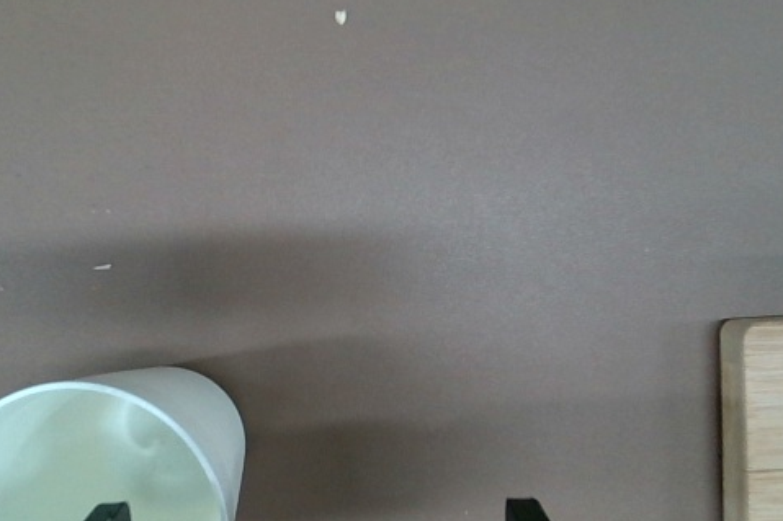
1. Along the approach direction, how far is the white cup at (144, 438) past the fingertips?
Approximately 2.8 in
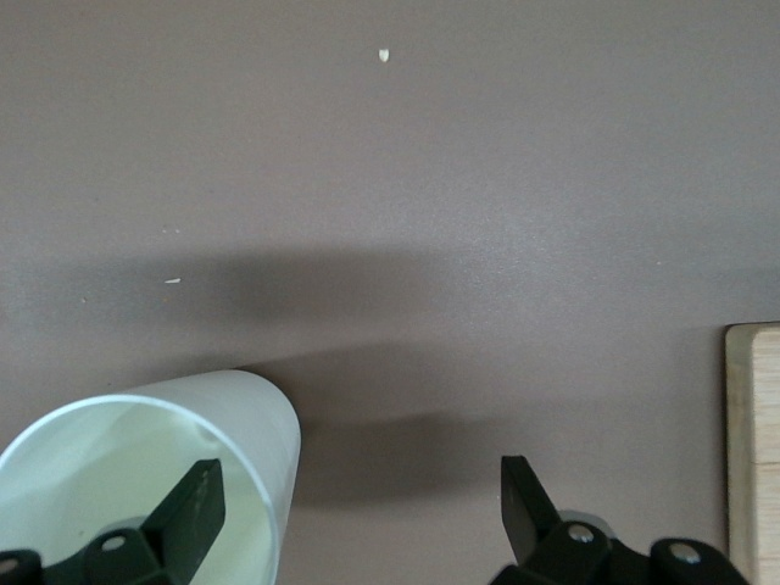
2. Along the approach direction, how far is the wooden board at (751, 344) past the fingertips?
Approximately 0.8 in
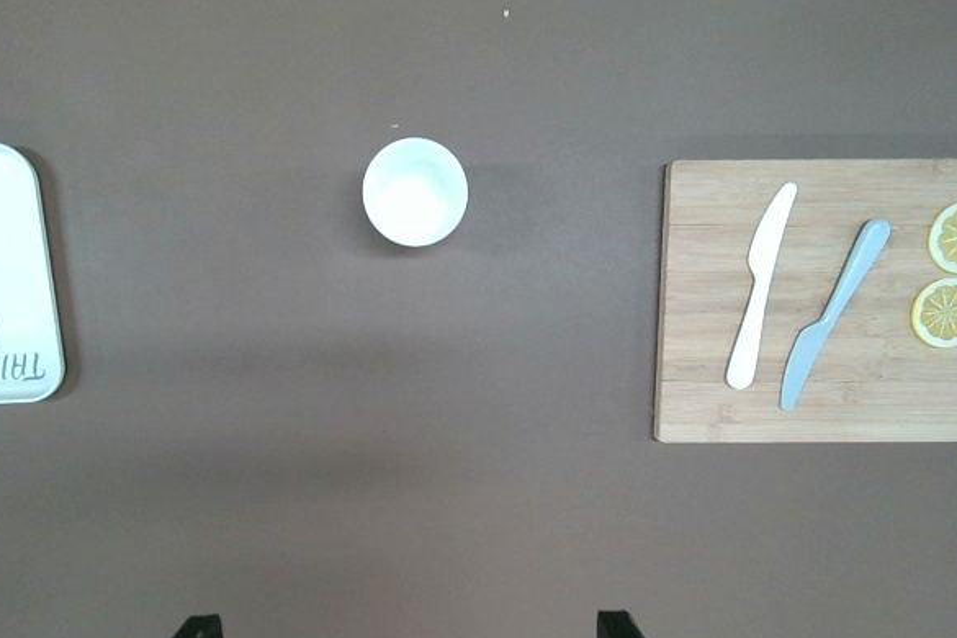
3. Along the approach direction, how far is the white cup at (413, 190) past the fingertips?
Approximately 14.6 in
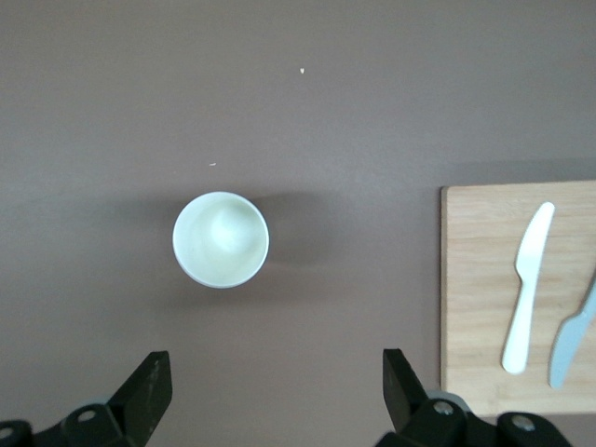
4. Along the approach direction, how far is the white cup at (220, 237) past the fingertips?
Approximately 8.0 in
